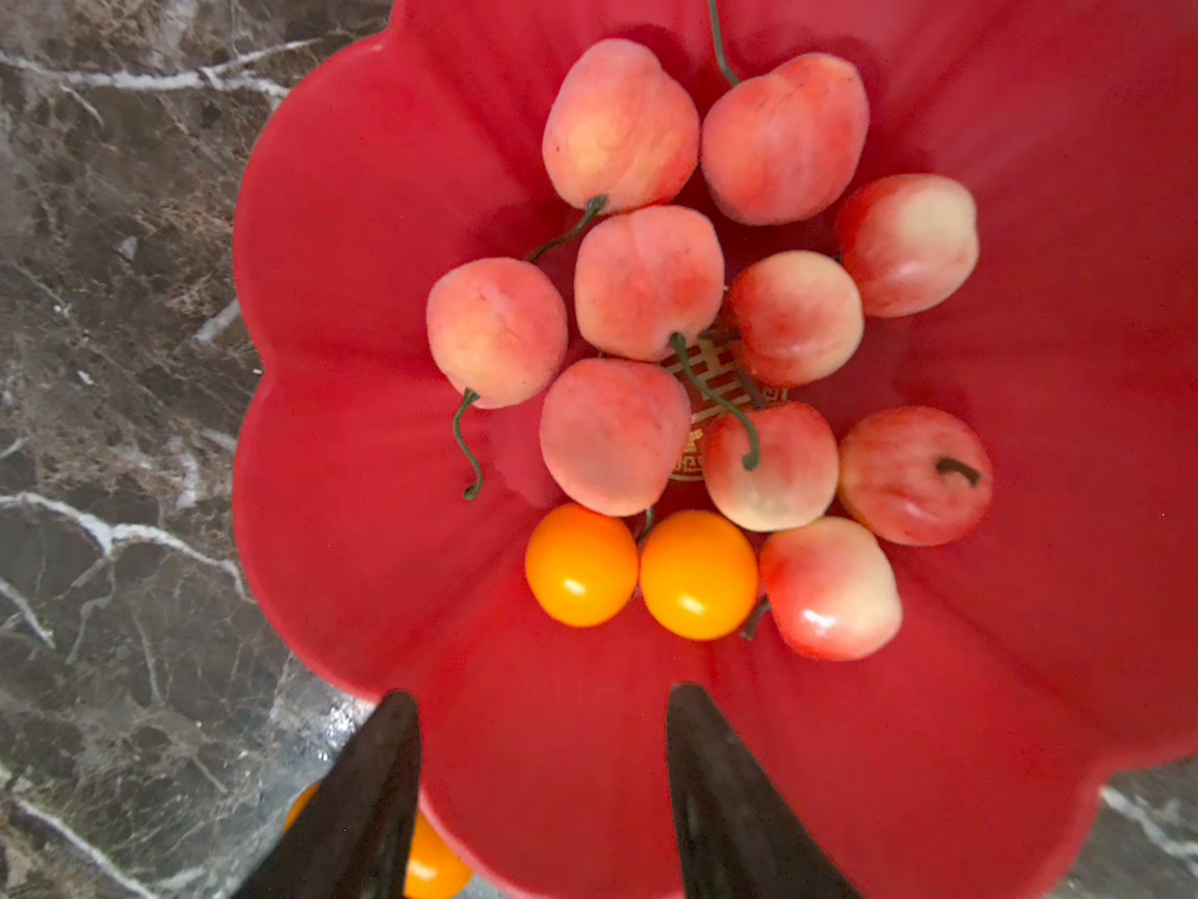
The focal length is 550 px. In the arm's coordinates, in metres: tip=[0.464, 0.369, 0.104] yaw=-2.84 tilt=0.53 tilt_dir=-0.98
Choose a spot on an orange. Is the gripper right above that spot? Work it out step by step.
Orange: pixel (580, 558)
Where the gripper would land: (580, 611)
Gap right in the picture ≈ 0.000 m
Gap up in the picture ≈ 0.014 m
Picture right, in the arm's axes = (cos(yaw), sin(yaw)) = (cos(-2.84), sin(-2.84)) = (-0.955, -0.297)
Picture up, in the arm's axes = (-sin(yaw), cos(yaw)) = (0.297, -0.955)
Move = gap right · picture right + gap up · picture up = 0.000 · (-0.955, -0.297) + 0.014 · (0.297, -0.955) = (0.004, -0.013) m
Goal = tip + move = (0.464, 0.369) + (0.004, -0.013) = (0.468, 0.356) m
Distance to move = √(0.004² + (-0.013)²) = 0.014 m
Lined up (within 0.02 m)? 0.014 < 0.02, so yes
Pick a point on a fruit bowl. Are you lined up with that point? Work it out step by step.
Fruit bowl: pixel (1074, 79)
Where the gripper would land: (580, 611)
Gap right in the picture ≈ 0.116 m
Gap up in the picture ≈ 0.125 m
Picture right, in the arm's axes = (cos(yaw), sin(yaw)) = (cos(-2.84), sin(-2.84)) = (-0.955, -0.297)
Picture up, in the arm's axes = (-sin(yaw), cos(yaw)) = (0.297, -0.955)
Move = gap right · picture right + gap up · picture up = 0.116 · (-0.955, -0.297) + 0.125 · (0.297, -0.955) = (-0.074, -0.154) m
Goal = tip + move = (0.464, 0.369) + (-0.074, -0.154) = (0.390, 0.215) m
Distance to move = √((-0.074)² + (-0.154)²) = 0.171 m
Lined up (within 0.02 m)? 0.171 ≥ 0.02, so no
